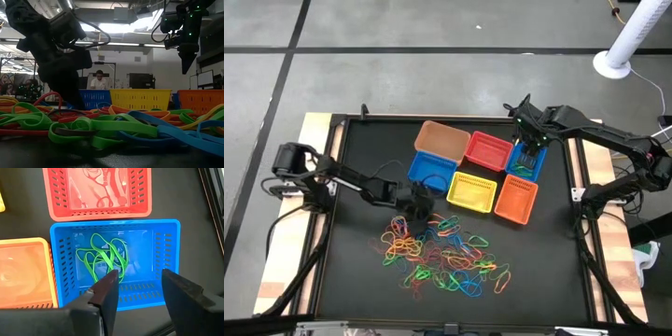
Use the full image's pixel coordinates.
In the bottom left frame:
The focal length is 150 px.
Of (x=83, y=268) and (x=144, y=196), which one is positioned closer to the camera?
(x=144, y=196)

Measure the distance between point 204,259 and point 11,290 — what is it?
1.037ft

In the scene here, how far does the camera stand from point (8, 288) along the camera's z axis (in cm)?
23.1

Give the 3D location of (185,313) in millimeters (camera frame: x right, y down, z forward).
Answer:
(35, 29, 69)

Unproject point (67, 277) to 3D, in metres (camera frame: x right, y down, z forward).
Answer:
(-0.058, 0.033, 0.204)

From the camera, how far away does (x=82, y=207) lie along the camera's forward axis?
0.726 ft

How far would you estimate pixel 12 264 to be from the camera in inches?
8.90

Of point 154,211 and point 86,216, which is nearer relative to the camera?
point 86,216

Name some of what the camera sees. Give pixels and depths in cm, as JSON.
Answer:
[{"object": "red basket", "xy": [97, 191], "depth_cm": 22.0}]

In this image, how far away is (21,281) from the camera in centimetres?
23.1

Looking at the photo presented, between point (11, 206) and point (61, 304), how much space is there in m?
0.149

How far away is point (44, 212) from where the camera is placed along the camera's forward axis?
0.726 feet

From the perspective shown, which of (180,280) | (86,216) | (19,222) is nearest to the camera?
(180,280)

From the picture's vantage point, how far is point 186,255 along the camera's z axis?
0.841ft

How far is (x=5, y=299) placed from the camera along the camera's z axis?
23.3 cm

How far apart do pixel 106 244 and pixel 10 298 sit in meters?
0.161

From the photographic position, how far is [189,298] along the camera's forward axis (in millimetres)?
64

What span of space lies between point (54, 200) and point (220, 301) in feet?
0.573
